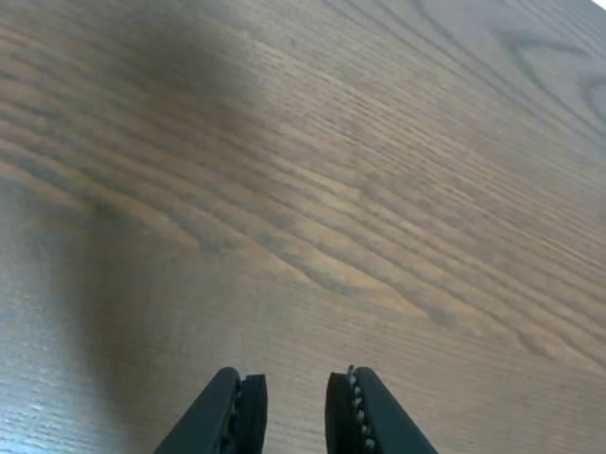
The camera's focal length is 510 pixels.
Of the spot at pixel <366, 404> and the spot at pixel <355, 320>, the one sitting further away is the spot at pixel <355, 320>.
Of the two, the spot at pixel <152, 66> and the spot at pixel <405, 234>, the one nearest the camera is the spot at pixel <152, 66>.
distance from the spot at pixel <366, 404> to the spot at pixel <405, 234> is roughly 273 millimeters
